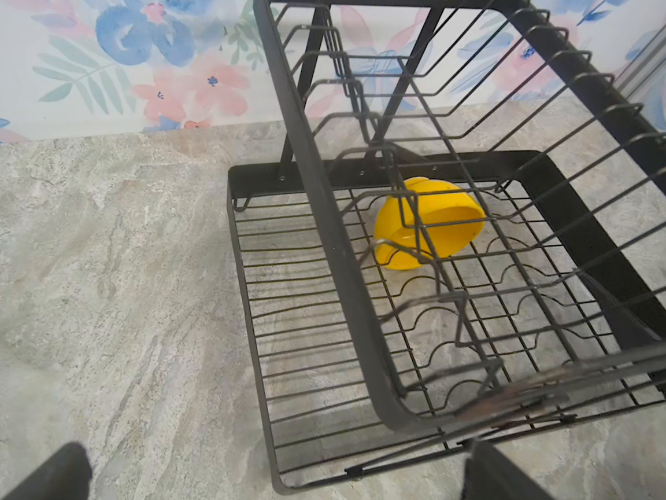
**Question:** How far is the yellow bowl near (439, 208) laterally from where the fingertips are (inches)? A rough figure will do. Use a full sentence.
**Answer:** The side offset from the fingertips to the yellow bowl works out to 6 inches to the right.

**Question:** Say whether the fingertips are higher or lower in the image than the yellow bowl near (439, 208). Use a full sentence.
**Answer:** The fingertips are lower in the image.

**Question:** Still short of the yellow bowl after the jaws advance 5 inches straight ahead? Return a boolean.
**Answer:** True

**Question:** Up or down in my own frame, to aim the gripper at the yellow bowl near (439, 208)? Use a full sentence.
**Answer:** In gripper coordinates, pointing straight at the yellow bowl near (439, 208) requires the gripper to move down.

